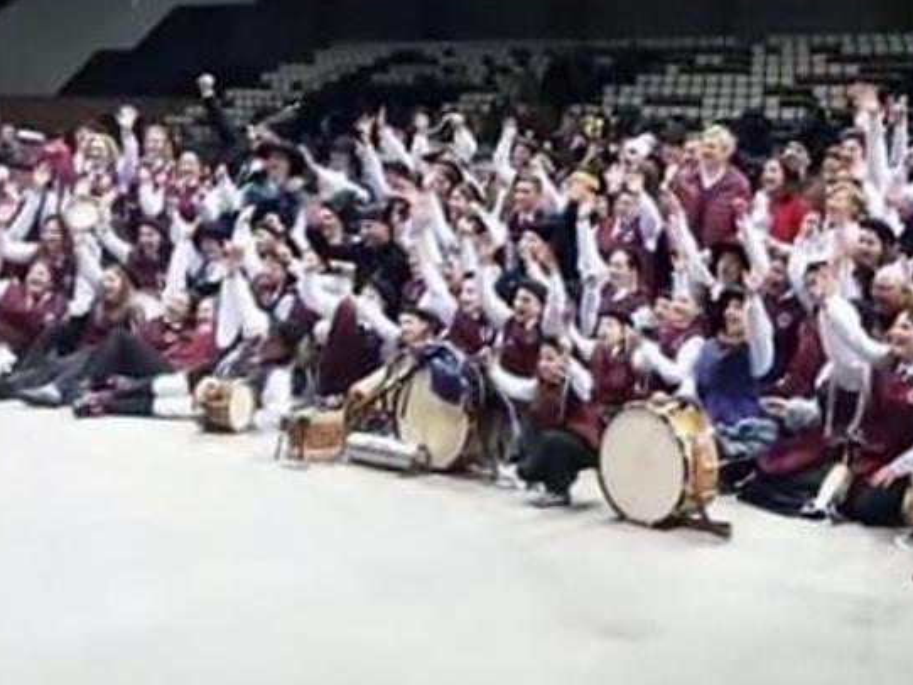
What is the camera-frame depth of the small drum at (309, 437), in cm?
917.2
